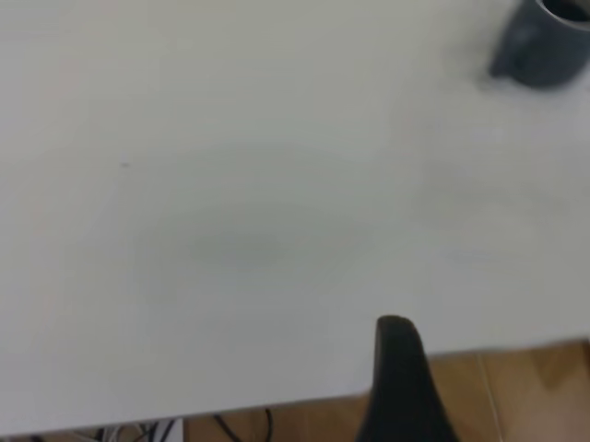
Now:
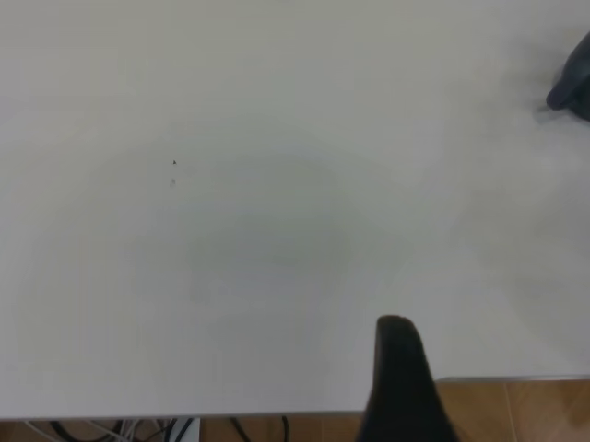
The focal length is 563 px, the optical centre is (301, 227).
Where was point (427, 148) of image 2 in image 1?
[375, 126]
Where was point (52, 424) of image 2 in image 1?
[32, 439]
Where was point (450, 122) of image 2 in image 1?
[395, 98]
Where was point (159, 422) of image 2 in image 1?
[141, 426]
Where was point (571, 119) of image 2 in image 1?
[511, 85]
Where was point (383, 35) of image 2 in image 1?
[322, 17]
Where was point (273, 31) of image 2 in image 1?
[212, 21]
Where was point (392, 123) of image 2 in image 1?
[338, 105]
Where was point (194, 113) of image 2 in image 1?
[139, 110]
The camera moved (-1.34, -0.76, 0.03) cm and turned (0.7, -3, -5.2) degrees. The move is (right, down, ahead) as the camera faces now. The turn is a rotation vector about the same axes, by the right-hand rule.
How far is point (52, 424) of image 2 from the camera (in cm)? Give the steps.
In image 1: (32, 439)
Lens distortion: small
With the camera's turn undone = (32, 439) rotated by (-0.7, 3, 5.2) degrees = (48, 418)
Disparity in y = 418 - 424 = -6 px, too small to triangulate
Estimated depth ≈ 175.7 cm
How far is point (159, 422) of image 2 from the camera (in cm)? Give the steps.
In image 1: (141, 426)
Lens distortion: small
With the camera's turn undone = (141, 426) rotated by (-0.7, 3, 5.2) degrees = (154, 417)
Disparity in x = 154 - 159 = -5 px, too small to triangulate
Estimated depth ≈ 171.0 cm
